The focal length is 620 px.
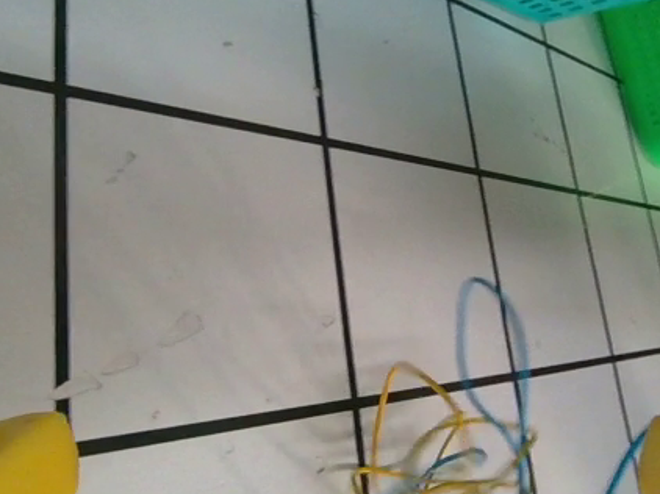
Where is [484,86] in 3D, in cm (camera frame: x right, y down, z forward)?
(8.3, -8.7, 32.9)

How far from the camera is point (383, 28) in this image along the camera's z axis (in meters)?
0.28

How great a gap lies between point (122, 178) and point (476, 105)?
0.658 ft

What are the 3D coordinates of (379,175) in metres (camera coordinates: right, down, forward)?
(0.021, -0.030, 0.259)

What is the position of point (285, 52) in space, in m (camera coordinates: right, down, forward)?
(-0.017, -0.076, 0.240)

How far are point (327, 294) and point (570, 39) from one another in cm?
29.9

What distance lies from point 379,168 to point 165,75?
0.319 feet

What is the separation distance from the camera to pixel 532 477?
0.28m

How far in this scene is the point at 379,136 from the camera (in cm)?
26.5

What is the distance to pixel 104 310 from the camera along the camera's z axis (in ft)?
0.57

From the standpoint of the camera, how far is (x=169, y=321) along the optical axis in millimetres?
185

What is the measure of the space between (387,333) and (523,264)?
0.11 metres

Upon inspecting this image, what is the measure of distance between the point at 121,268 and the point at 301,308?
65 millimetres

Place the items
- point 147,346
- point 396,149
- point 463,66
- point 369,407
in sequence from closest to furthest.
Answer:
1. point 147,346
2. point 369,407
3. point 396,149
4. point 463,66

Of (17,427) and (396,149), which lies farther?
(396,149)

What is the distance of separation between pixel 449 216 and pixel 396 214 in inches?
1.42

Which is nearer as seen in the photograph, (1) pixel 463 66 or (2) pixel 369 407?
(2) pixel 369 407

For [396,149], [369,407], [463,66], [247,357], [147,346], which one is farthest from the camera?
[463,66]

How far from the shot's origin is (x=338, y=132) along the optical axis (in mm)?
249

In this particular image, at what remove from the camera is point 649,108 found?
17.08 inches

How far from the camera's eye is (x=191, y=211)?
198 mm

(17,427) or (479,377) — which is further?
(479,377)

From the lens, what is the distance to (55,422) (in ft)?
0.30
